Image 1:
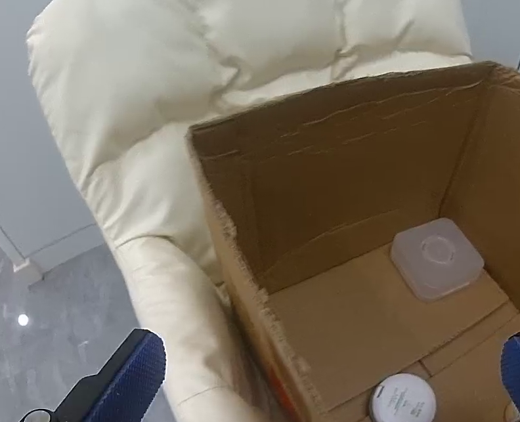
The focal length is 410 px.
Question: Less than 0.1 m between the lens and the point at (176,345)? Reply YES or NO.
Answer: NO

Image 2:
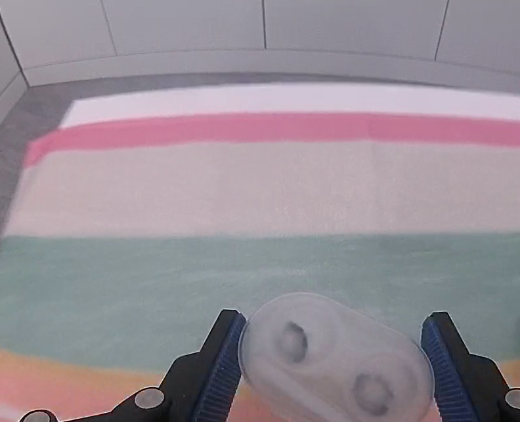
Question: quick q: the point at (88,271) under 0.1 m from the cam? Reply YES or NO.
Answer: NO

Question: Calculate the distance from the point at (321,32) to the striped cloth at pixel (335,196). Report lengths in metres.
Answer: 0.871 m

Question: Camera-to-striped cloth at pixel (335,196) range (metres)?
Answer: 0.252 m

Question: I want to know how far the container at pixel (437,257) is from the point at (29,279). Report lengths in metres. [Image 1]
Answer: 0.988 m

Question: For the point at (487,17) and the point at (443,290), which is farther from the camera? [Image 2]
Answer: the point at (487,17)

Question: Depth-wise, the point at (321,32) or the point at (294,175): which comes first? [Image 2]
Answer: the point at (294,175)

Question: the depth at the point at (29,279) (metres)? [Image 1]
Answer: 0.941 m

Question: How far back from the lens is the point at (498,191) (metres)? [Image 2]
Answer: 0.242 m

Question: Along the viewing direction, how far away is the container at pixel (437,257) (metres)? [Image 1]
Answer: 0.379 m

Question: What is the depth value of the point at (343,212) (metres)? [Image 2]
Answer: 0.244 m

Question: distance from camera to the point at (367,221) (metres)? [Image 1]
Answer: 0.393 m

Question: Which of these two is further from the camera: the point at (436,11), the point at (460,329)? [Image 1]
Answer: the point at (436,11)

